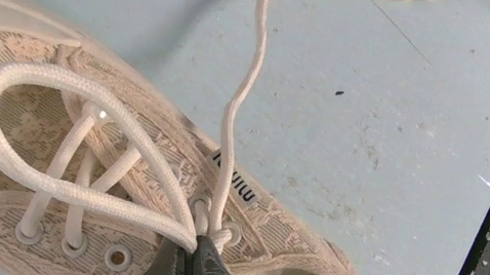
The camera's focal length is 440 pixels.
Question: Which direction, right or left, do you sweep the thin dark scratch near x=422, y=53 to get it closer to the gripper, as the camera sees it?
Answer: left

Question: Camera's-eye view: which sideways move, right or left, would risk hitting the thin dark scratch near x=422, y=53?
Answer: right

